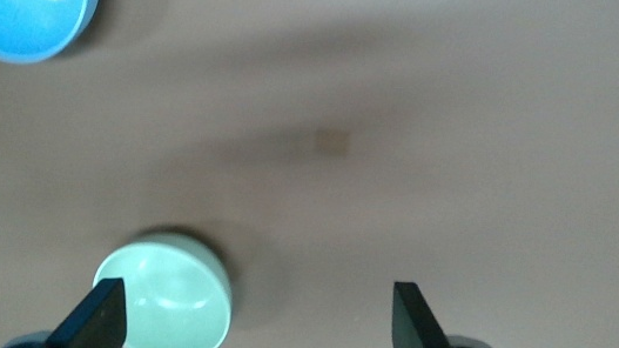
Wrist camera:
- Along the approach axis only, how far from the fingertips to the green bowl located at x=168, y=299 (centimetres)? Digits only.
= 27.9
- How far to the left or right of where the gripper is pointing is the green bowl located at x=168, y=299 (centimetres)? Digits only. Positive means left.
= 11.2
